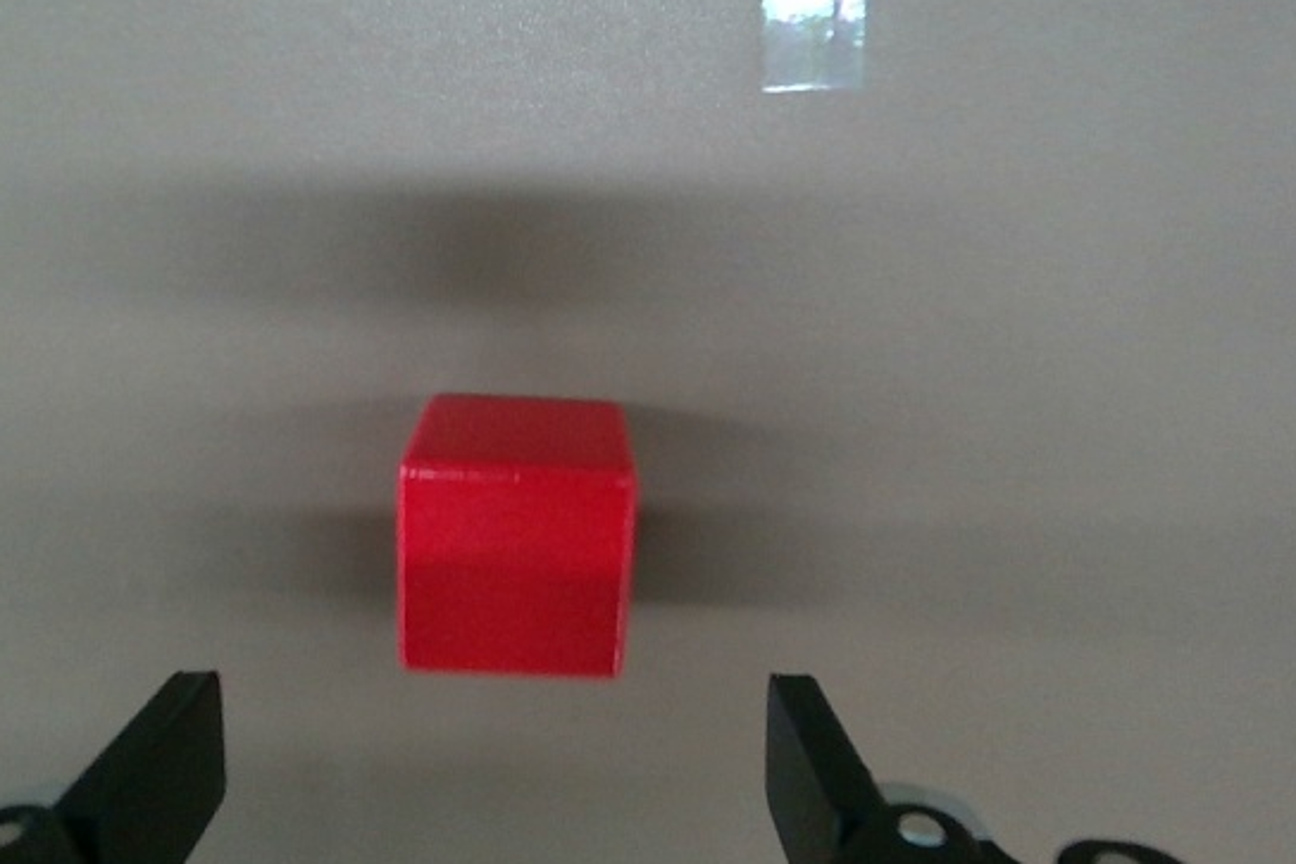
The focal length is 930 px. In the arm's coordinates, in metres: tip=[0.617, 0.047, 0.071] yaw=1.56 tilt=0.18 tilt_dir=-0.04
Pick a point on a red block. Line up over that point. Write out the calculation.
Red block: pixel (518, 489)
Where the gripper would land: (507, 594)
Offset right in the image ≈ 0.004 m
Offset up in the image ≈ 0.024 m
Image right, in the arm's axes = (cos(yaw), sin(yaw)) = (cos(1.56), sin(1.56)) = (0.011, 1.000)
Image up, in the arm's axes = (-sin(yaw), cos(yaw)) = (-1.000, 0.011)
Move = offset right × image right + offset up × image up = 0.004 × (0.011, 1.000) + 0.024 × (-1.000, 0.011) = (-0.024, 0.004) m
Target = tip + move = (0.617, 0.047) + (-0.024, 0.004) = (0.593, 0.051) m
Distance to move = √((-0.024)² + 0.004²) = 0.024 m
Lined up before the move (within 0.02 m)? 0.024 ≥ 0.02, so no
